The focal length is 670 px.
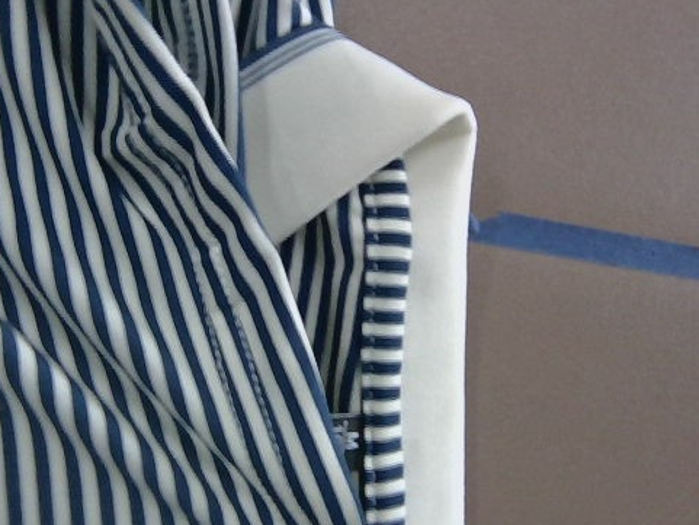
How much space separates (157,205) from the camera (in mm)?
157

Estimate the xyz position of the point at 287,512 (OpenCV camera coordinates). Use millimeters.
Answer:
(-15, 61, 164)

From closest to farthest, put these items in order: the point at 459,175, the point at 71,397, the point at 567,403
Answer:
the point at 71,397, the point at 459,175, the point at 567,403

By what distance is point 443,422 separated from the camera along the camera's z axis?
177mm

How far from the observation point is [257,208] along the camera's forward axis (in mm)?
161

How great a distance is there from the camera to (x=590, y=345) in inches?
7.90

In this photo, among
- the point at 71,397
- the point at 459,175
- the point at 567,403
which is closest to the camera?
the point at 71,397

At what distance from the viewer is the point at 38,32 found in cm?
15.1

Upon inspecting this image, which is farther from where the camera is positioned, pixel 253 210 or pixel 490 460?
pixel 490 460

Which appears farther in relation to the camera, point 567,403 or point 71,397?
point 567,403

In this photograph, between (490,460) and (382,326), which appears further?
(490,460)

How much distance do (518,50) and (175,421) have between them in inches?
5.44

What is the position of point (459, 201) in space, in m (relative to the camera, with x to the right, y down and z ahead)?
(0.028, -0.016, 0.174)

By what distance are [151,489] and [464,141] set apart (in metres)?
0.12

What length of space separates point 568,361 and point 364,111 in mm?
96

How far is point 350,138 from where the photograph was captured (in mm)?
161

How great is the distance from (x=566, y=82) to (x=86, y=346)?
0.494ft

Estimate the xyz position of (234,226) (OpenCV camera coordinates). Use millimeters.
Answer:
(-27, -9, 156)

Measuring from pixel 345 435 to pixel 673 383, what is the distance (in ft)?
0.35

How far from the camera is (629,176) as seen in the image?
0.20 metres

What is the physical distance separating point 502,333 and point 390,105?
0.07 m

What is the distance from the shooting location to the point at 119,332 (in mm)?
153

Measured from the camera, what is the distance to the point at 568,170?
0.655 ft
